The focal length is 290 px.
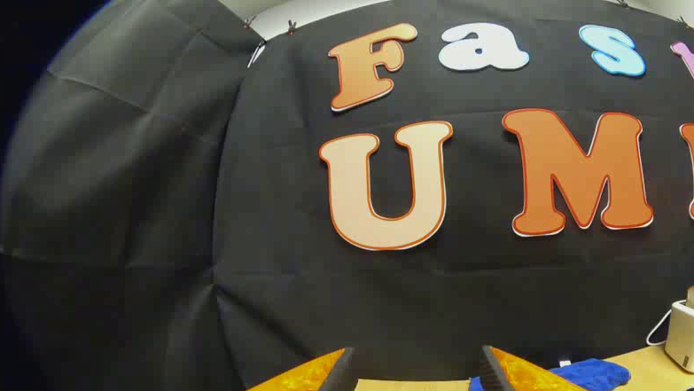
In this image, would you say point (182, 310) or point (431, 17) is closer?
point (182, 310)

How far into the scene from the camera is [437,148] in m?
0.59

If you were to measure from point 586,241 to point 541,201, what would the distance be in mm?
142

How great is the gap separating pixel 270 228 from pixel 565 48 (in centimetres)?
94.3

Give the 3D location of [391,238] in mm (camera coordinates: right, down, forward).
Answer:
(95, 104, 600)

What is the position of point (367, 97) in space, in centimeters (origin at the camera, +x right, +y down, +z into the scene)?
(3.8, -27.8, 66.9)

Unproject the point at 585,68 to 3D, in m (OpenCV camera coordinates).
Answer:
(0.564, -0.413, 0.468)

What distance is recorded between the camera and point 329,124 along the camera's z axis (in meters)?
0.70

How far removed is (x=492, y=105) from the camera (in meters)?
0.55

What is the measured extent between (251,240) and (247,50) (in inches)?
28.59

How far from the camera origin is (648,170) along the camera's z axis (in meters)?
0.36

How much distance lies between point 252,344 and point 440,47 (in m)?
1.01

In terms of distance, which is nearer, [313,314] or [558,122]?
[558,122]

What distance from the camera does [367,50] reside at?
0.70 m

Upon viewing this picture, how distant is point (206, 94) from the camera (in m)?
0.70

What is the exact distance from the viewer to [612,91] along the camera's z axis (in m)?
0.43

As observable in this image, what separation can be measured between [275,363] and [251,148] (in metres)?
0.65

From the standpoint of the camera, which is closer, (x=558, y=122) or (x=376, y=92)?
(x=558, y=122)

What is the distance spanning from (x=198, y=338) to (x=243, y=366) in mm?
170

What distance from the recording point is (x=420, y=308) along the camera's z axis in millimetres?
553

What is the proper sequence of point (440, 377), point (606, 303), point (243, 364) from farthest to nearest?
1. point (243, 364)
2. point (440, 377)
3. point (606, 303)

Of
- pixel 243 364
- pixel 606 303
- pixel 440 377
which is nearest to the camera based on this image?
pixel 606 303

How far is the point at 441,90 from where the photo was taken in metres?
0.61
